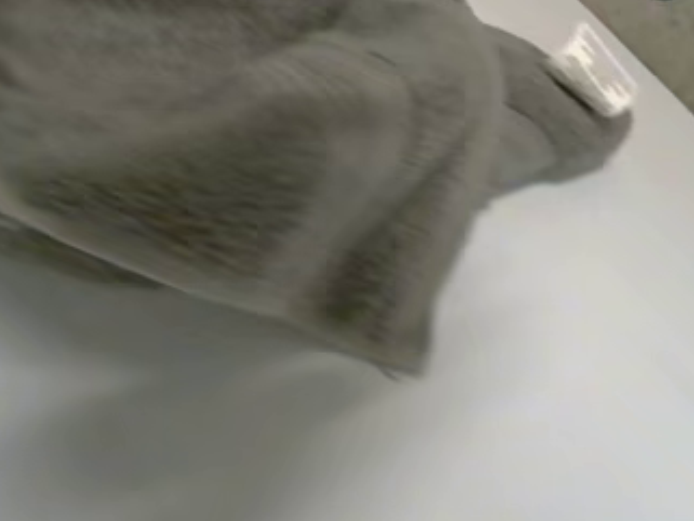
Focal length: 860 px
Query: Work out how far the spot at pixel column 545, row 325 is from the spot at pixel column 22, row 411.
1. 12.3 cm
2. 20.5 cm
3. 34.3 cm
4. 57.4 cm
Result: 2
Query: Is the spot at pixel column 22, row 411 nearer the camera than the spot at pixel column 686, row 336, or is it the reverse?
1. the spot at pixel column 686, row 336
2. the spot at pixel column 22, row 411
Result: 2
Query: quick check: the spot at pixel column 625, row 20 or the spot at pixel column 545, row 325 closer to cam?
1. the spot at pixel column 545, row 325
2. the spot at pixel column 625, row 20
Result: 1
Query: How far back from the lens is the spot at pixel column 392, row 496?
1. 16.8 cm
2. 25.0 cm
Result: 2
